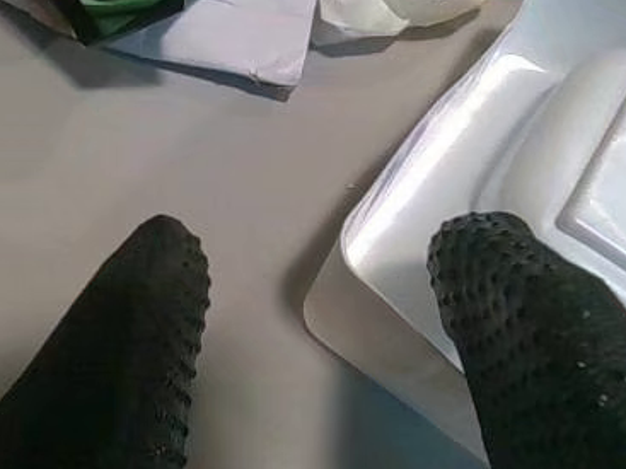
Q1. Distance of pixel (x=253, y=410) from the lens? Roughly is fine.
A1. about 13 cm

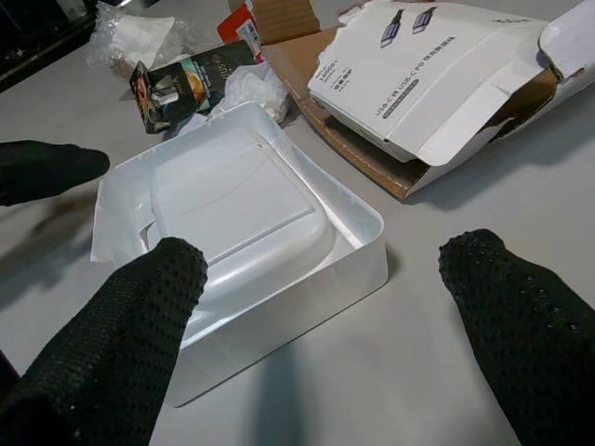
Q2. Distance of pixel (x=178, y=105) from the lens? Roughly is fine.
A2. about 26 cm

